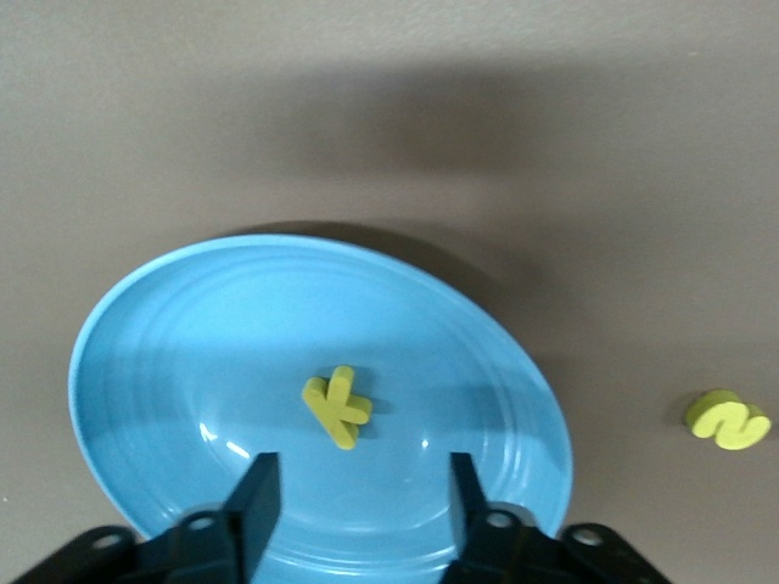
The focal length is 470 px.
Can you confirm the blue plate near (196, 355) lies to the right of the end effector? No.
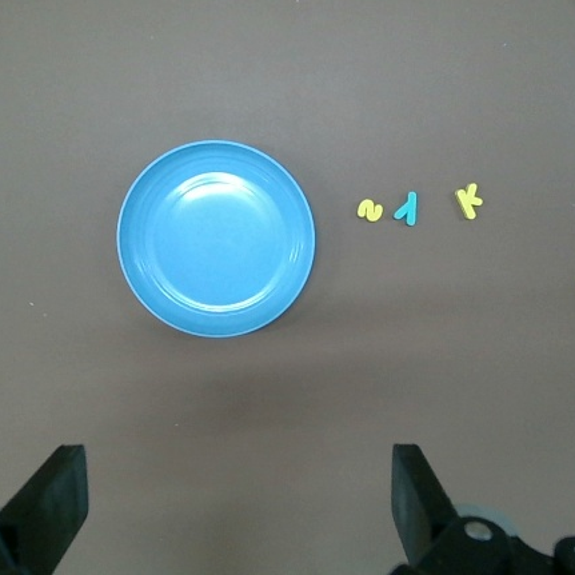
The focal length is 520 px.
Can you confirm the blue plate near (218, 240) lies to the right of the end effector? No.
